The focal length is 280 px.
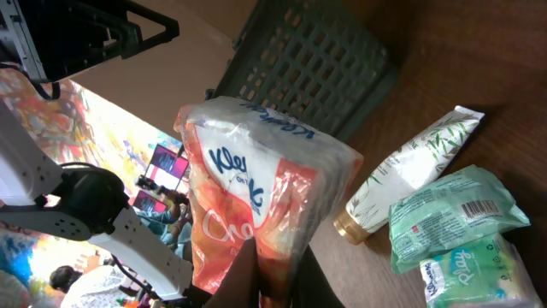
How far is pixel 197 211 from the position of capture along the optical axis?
117 millimetres

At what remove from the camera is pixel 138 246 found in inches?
17.14

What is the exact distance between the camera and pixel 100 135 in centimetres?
283.5

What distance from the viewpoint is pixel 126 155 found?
9.552ft

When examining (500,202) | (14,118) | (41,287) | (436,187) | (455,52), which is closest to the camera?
(500,202)

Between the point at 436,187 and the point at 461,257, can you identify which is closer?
the point at 461,257

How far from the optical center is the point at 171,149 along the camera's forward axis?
9.307ft

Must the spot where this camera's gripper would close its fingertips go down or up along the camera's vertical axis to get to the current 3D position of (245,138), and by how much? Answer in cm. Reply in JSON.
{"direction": "up", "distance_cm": 4.0}

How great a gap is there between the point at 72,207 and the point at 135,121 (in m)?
2.709

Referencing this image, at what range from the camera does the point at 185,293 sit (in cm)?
49.9

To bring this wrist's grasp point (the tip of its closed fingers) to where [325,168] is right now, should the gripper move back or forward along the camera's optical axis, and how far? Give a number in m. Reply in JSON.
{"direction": "back", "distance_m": 0.020}

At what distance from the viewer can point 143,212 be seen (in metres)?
2.889

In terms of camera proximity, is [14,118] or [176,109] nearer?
[14,118]

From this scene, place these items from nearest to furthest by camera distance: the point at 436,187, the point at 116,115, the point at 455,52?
the point at 436,187, the point at 455,52, the point at 116,115

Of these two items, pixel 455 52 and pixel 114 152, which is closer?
pixel 455 52

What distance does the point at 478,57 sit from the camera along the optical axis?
364mm

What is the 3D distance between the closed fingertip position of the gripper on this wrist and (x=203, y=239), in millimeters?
36

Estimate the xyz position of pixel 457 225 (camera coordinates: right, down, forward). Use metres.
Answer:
(0.161, 0.062, 0.237)

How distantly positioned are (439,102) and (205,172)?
391mm

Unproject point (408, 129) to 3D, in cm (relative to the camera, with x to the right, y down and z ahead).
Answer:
(20.7, -3.5, 41.8)

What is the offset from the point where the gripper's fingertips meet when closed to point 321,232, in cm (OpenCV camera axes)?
(8.9, 10.3, 38.9)

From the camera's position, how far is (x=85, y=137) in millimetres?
2833

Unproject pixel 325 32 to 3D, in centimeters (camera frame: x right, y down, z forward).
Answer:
(8.9, -19.8, 45.6)

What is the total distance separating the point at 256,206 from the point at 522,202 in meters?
0.272

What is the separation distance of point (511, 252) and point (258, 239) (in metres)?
0.230

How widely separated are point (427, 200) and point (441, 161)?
72mm

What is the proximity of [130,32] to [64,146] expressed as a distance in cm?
332.9
